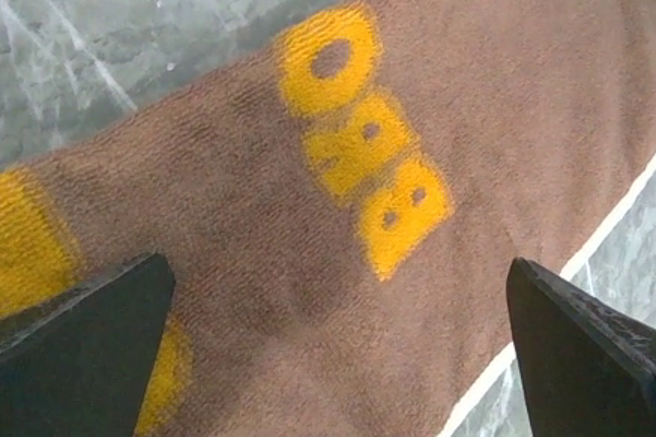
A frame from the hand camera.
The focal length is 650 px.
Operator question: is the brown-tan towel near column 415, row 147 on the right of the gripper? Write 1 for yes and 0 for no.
1
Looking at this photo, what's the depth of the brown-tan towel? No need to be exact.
around 0.20 meters
